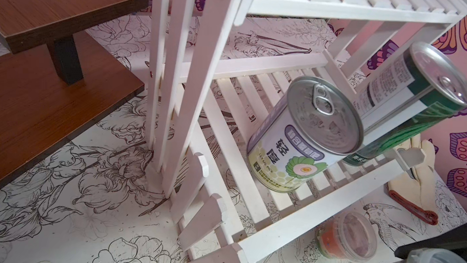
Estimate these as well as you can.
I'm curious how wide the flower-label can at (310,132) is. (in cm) 6.5 centimeters
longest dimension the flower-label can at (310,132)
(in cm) 10.9 centimeters
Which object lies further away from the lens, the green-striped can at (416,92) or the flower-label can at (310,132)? The green-striped can
